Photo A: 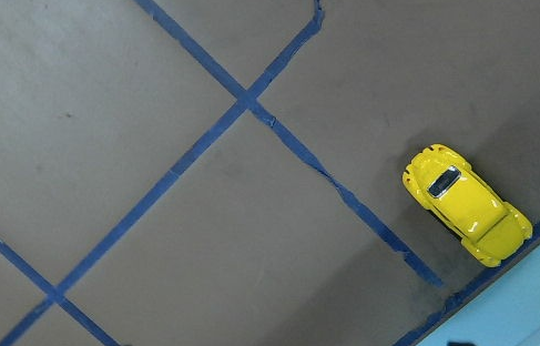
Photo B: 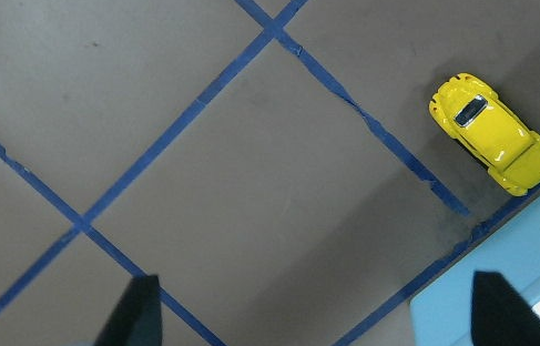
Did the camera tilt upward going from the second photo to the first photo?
yes
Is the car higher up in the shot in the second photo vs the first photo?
yes
